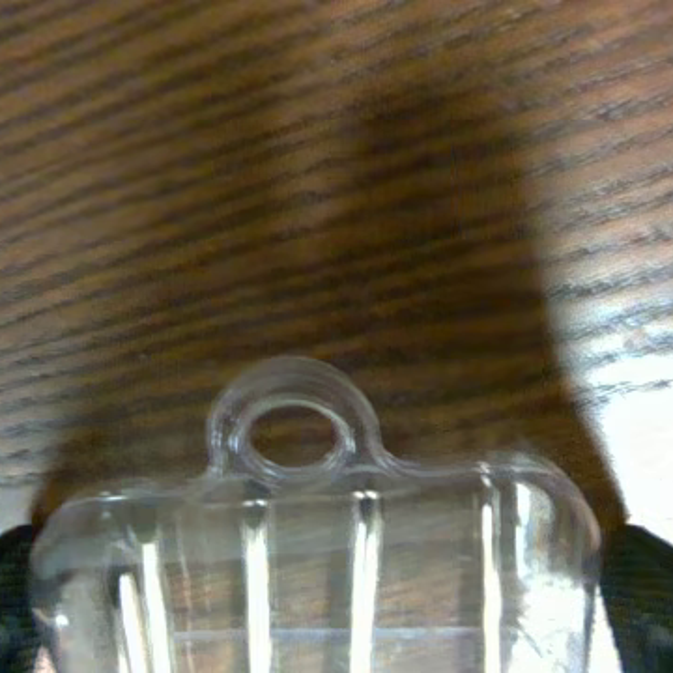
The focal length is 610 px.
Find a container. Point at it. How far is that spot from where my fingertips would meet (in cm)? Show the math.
Where the fingertips would meet: pixel (324, 557), depth ≈ 9.5 cm
Container: pixel (361, 561), depth ≈ 8.2 cm
Ahead = object depth - fingertip depth = 8.2 - 9.5 = -1.3 cm
Right of the fingertips ≈ 0.5 cm
Down from the fingertips ≈ -0.4 cm
Total distance = √(ahead² + right² + down²) = √((-1.3)² + 0.5² + (-0.4)²) = 1.4 cm
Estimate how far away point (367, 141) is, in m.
0.069
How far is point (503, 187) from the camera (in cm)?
7.1
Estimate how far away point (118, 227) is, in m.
0.072
